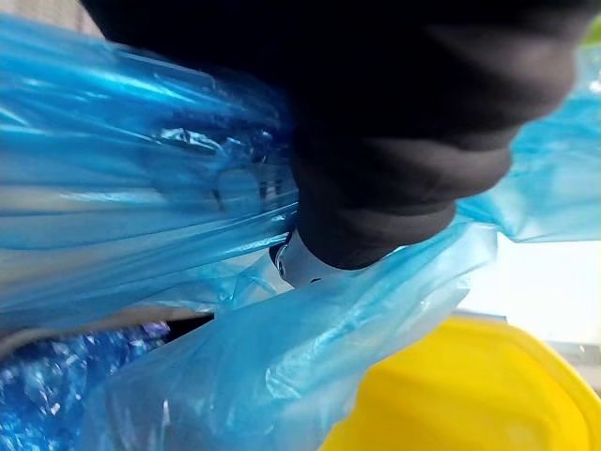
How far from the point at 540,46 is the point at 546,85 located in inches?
0.67

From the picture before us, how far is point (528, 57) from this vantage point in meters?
0.109

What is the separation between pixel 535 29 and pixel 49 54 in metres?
0.222

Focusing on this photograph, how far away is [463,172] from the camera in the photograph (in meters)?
0.147

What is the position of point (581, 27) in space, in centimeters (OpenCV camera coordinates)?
(10.0, -7.5, 10.1)

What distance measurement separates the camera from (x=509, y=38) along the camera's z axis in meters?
0.105

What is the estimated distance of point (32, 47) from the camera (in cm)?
14.3

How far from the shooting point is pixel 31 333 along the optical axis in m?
0.214

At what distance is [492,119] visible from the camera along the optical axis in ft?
0.418

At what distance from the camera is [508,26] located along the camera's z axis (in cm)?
10.2

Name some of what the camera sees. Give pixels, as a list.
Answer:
- blue film (142, 188)

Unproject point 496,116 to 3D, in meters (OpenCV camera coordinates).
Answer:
(0.083, -0.052, 0.126)

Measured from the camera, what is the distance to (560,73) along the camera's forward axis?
11.6cm
